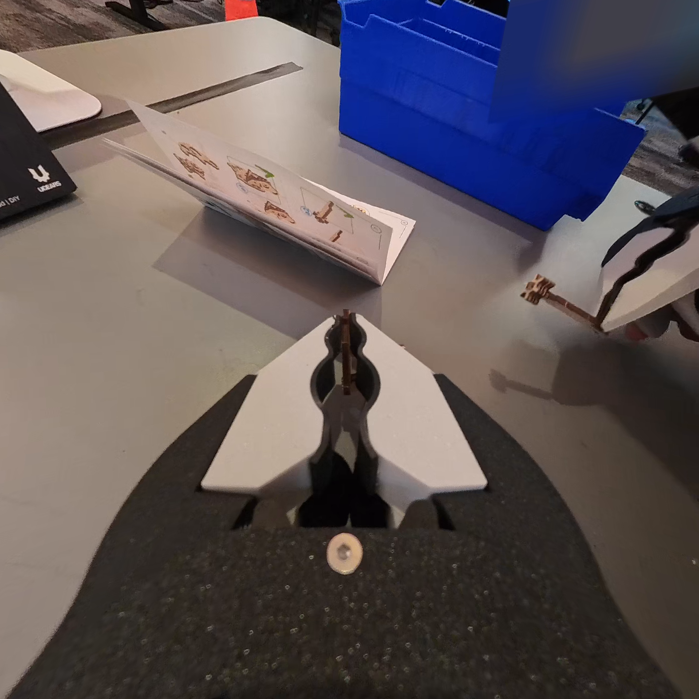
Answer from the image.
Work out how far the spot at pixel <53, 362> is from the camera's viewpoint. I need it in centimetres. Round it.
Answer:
About 16 centimetres.
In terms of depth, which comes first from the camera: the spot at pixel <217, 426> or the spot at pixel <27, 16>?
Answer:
The nearer one is the spot at pixel <217, 426>.
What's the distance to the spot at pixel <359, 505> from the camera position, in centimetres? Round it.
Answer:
Depth: 15 centimetres.
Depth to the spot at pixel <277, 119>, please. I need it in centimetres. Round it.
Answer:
Roughly 34 centimetres from the viewpoint.
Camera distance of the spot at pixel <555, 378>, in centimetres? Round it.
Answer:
About 22 centimetres.
